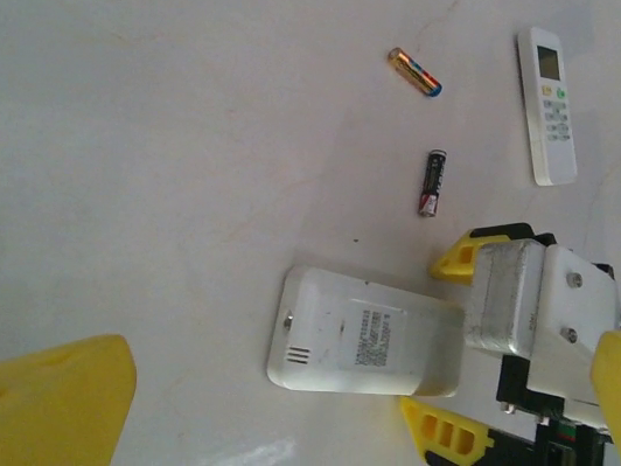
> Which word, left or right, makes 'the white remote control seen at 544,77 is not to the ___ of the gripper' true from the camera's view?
Left.
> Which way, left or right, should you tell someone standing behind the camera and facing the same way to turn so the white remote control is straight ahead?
Right.
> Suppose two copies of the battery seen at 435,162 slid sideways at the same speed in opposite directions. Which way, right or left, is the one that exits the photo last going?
Left.
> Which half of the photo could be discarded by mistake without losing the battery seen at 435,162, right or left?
Left.
